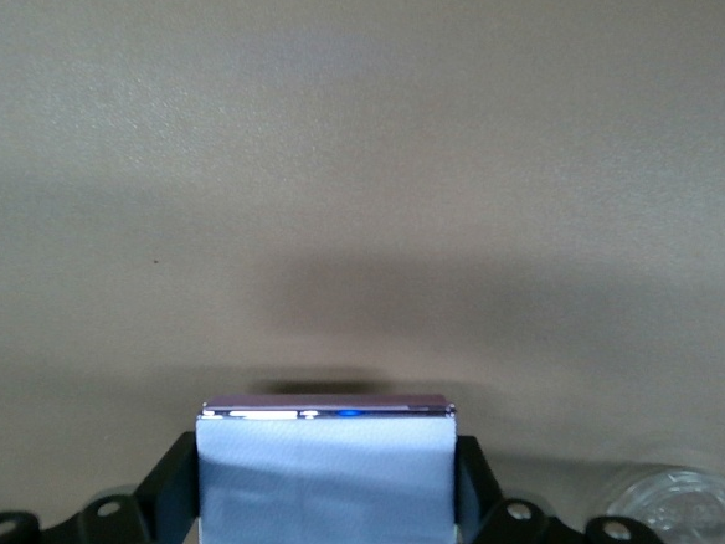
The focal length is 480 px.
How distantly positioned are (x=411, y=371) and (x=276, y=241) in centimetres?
6.7

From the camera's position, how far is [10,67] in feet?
0.52

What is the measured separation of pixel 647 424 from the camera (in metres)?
0.18

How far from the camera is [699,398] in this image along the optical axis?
0.18 metres

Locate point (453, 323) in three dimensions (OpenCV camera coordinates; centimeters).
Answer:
(3.3, 1.8, 17.1)

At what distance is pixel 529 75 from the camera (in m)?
0.16

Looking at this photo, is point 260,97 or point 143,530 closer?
point 143,530

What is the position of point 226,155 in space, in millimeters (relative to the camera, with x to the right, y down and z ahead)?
(-46, -39, 162)

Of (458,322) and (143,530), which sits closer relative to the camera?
(143,530)

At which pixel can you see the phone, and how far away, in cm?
(323,481), 13.4 cm

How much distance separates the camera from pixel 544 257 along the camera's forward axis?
16.9 centimetres

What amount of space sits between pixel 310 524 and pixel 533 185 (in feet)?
0.42

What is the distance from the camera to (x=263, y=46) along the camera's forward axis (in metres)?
0.16

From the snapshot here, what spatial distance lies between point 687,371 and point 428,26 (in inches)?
6.09

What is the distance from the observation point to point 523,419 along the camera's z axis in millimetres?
176

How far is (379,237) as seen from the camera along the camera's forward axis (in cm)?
16.7

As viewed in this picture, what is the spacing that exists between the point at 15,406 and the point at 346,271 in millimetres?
129
